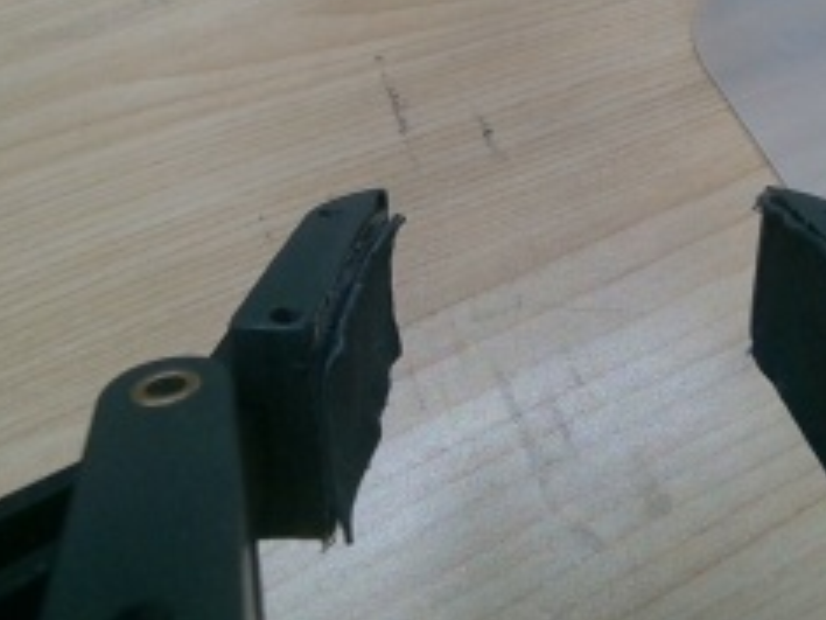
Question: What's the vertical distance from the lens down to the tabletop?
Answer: The camera is at 176 mm.

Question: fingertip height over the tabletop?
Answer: The drop is 72 mm.

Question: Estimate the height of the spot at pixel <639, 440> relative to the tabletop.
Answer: It's 0 mm up.

